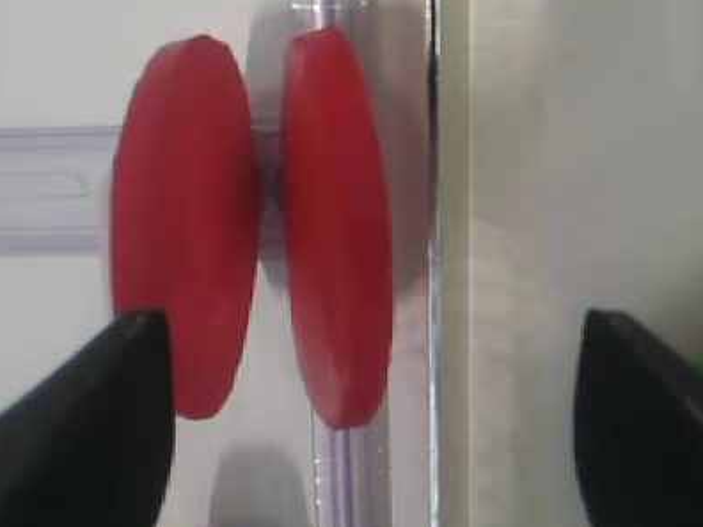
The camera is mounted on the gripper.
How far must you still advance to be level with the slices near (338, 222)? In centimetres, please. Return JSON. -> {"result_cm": 3.5}
